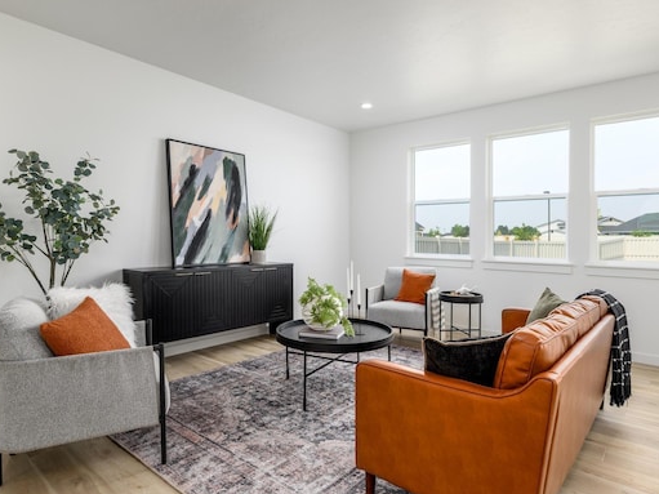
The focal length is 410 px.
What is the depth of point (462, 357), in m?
1.64
